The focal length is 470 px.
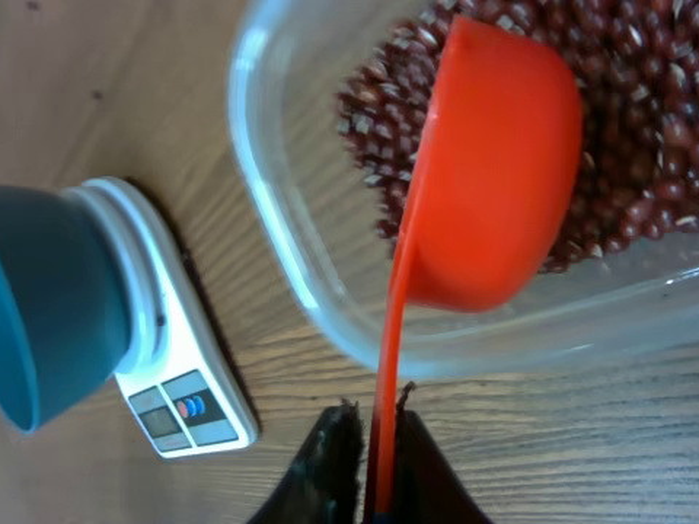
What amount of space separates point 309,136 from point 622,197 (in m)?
0.153

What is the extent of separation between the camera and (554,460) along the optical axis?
0.614ft

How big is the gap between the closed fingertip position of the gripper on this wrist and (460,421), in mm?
133

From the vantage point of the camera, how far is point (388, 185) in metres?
0.163

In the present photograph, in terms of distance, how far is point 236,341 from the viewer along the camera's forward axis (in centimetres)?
31.8

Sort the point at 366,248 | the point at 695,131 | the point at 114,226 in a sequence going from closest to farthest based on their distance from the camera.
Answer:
the point at 695,131, the point at 366,248, the point at 114,226

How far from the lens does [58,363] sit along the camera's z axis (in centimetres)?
27.8

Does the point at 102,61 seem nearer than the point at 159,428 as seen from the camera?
Yes

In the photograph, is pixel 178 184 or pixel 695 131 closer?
pixel 695 131

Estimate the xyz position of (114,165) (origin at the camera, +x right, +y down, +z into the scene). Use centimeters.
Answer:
(-17.9, -7.4, 37.3)

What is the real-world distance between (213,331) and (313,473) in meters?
0.282

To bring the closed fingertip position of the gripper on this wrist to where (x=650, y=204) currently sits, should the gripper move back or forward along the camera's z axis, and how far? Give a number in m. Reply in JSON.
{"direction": "forward", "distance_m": 0.019}

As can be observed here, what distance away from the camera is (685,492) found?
157 millimetres

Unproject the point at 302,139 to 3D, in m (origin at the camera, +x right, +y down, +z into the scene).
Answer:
(-0.023, -0.061, 0.237)

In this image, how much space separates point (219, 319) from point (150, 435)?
0.154m

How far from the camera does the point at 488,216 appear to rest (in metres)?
0.096

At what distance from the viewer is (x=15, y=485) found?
36.49 inches

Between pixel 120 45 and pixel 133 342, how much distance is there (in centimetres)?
20.2

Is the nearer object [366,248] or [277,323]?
[366,248]

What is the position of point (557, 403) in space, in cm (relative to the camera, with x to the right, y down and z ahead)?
(8.2, 5.6, 18.1)

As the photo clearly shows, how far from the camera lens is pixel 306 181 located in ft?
0.795

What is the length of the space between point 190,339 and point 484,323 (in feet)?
0.657

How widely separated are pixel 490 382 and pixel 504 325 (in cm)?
2.8

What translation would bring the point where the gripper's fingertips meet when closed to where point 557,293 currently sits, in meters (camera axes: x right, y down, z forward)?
(0.071, -0.023, 0.076)

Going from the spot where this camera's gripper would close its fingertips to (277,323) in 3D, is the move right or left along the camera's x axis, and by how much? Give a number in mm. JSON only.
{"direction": "left", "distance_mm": 48}

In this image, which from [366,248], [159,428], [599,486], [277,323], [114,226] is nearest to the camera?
[599,486]

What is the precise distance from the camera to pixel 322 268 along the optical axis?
0.820 feet
